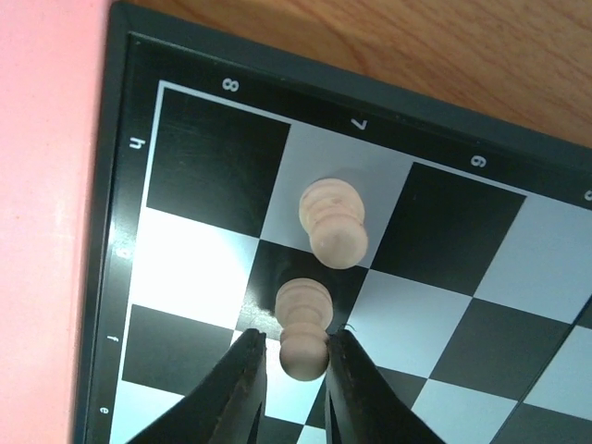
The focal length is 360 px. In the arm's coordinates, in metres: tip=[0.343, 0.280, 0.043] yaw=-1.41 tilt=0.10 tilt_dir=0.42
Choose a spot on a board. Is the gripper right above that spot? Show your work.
Board: pixel (445, 230)
Spot straight below the gripper: (300, 349)
Gap right in the picture ≈ 0.038 m
Gap up in the picture ≈ 0.029 m
Picture right, in the arm's axes = (cos(yaw), sin(yaw)) = (cos(-1.41), sin(-1.41)) = (0.160, -0.987)
Picture up, in the arm's axes = (-sin(yaw), cos(yaw)) = (0.987, 0.160)
Move = gap right * picture right + gap up * picture up = 0.038 * (0.160, -0.987) + 0.029 * (0.987, 0.160) = (0.035, -0.033) m
New position = tip + move = (0.343, 0.280) + (0.035, -0.033) = (0.378, 0.247) m
Length of the move = sqrt(0.035^2 + (-0.033)^2) = 0.048 m
Lined up (within 0.02 m)? 0.048 >= 0.02, so no
